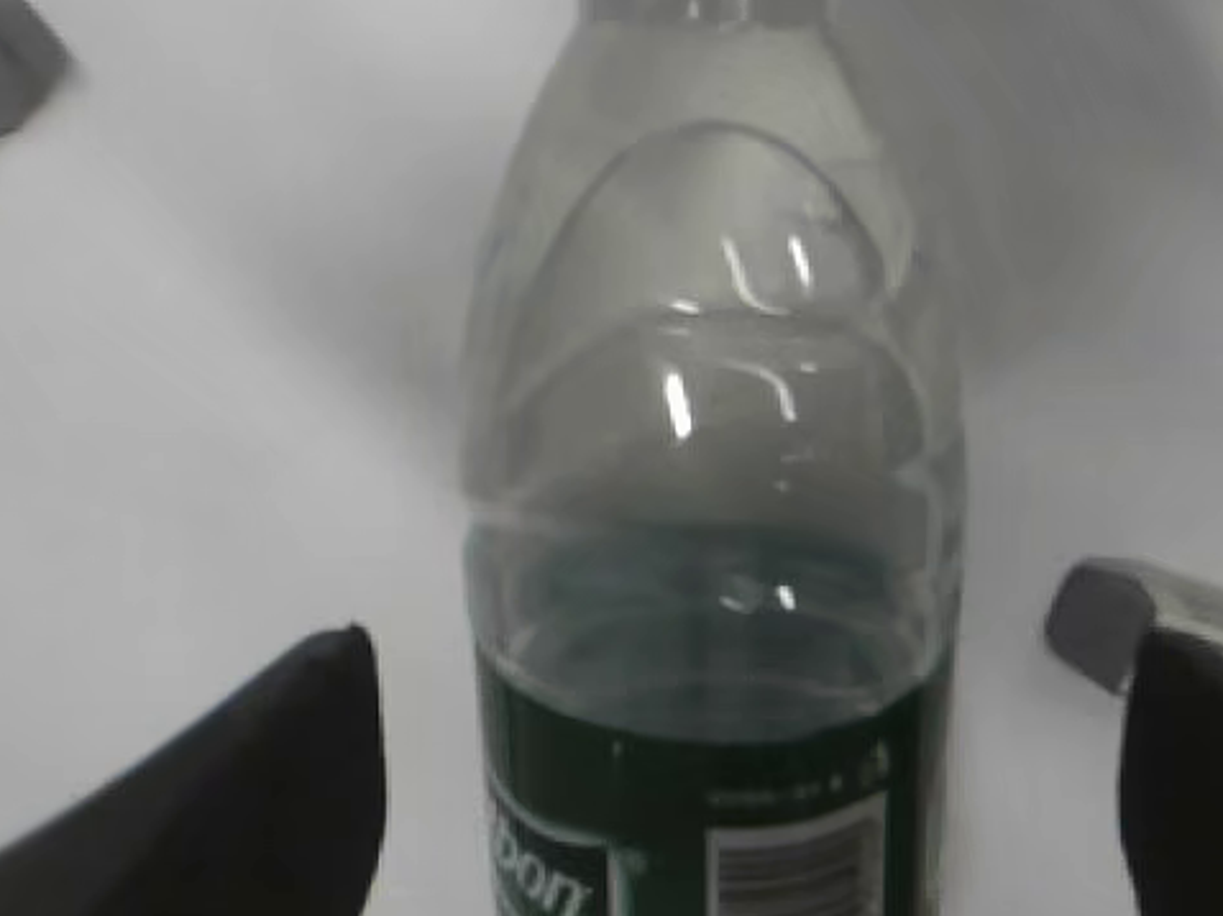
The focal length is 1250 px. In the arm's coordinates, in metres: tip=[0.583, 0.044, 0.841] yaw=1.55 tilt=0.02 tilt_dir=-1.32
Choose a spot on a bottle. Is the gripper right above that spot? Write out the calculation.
Bottle: at (715, 428)
Where the gripper would land: (749, 686)
Error right in the image ≈ -0.005 m
Error up in the image ≈ 0.027 m
Image right, in the arm's axes = (cos(yaw), sin(yaw)) = (cos(1.55), sin(1.55)) = (0.021, 1.000)
Image up, in the arm's axes = (-sin(yaw), cos(yaw)) = (-1.000, 0.021)
Move = error right * image right + error up * image up = -0.005 * (0.021, 1.000) + 0.027 * (-1.000, 0.021) = (-0.027, -0.004) m
Target = tip + move = (0.583, 0.044) + (-0.027, -0.004) = (0.556, 0.040) m
Length of the move = sqrt((-0.027)^2 + (-0.004)^2) = 0.027 m
Lined up (within 0.02 m)? 0.027 >= 0.02, so no
